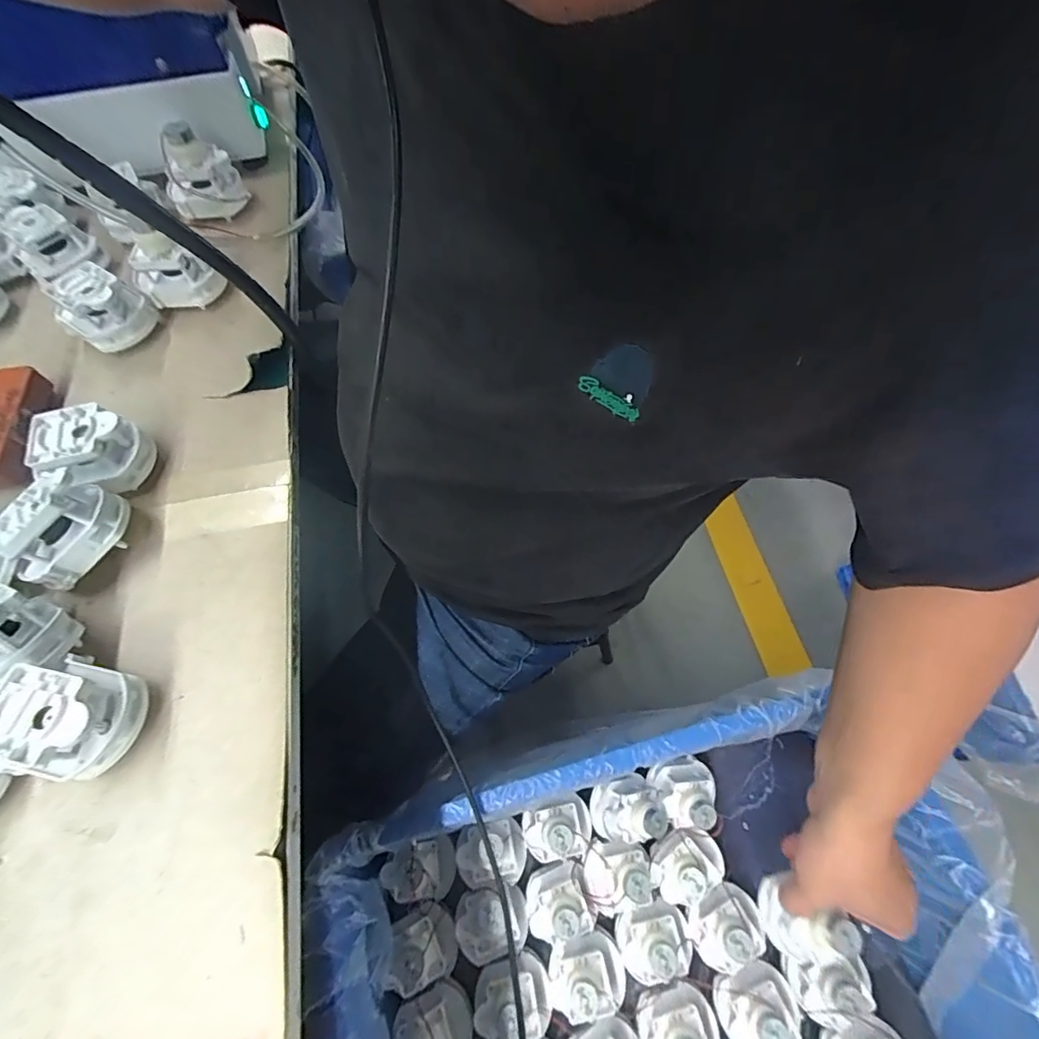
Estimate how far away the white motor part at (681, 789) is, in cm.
49.2
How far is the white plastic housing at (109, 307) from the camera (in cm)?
40.9
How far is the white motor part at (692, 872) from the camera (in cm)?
46.7
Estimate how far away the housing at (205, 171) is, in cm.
47.5
